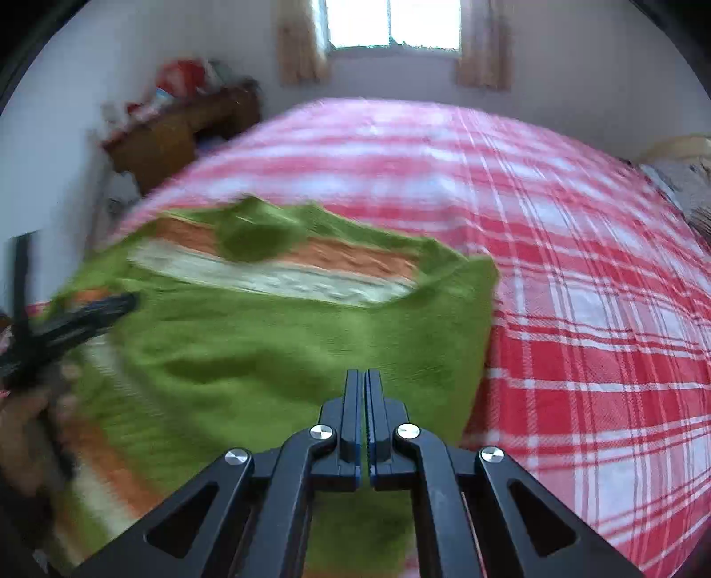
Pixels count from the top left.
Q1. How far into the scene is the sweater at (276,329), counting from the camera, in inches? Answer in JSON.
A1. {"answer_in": 7.5}

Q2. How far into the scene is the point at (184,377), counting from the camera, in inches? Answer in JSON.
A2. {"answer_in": 6.5}

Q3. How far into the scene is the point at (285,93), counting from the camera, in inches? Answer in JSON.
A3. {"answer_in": 63.0}

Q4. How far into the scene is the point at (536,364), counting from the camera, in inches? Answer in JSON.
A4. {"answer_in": 6.5}

